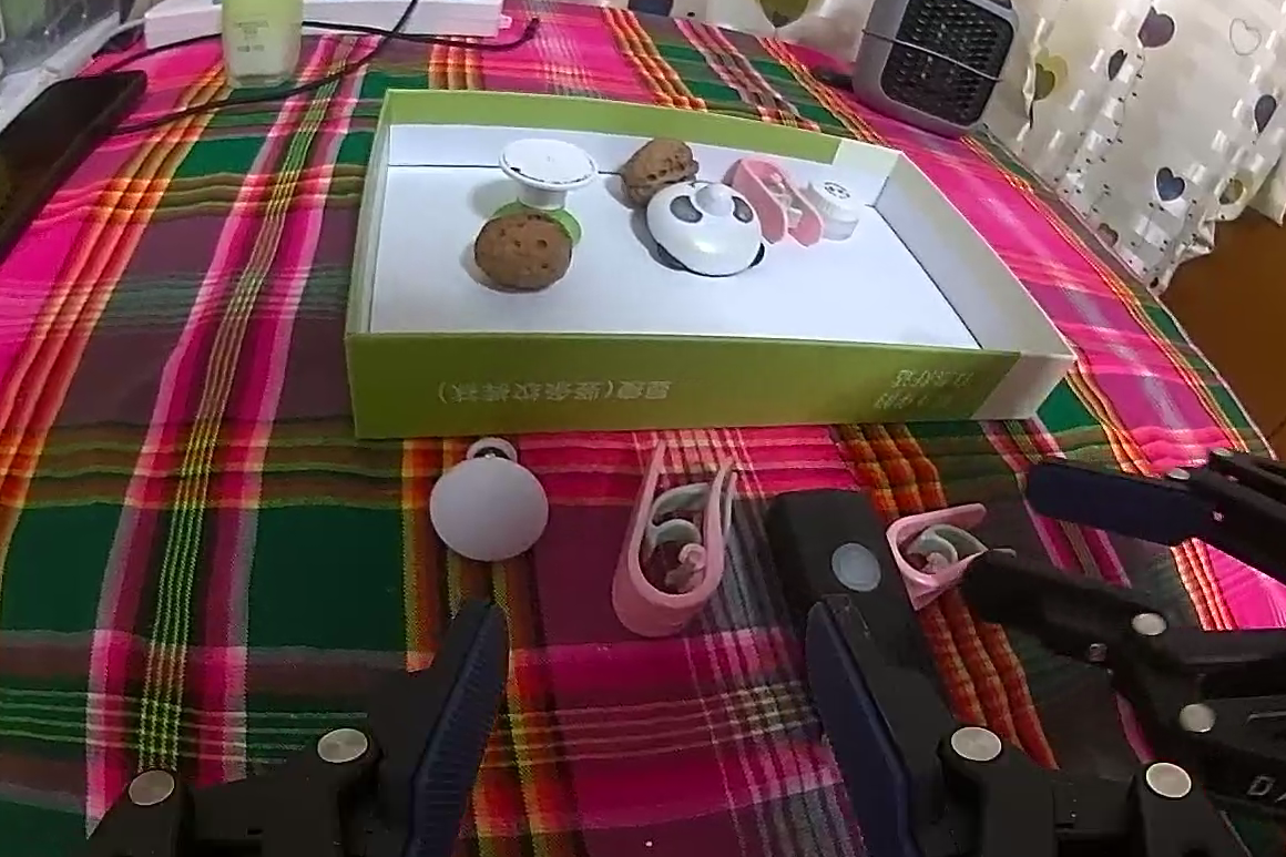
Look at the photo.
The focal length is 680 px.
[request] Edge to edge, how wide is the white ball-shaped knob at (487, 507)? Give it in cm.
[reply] about 2.4 centimetres
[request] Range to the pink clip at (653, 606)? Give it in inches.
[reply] about 5.4 inches
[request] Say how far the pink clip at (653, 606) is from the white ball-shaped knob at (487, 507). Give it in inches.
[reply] about 1.6 inches
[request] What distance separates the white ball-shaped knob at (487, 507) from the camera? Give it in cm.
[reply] about 14.0 centimetres
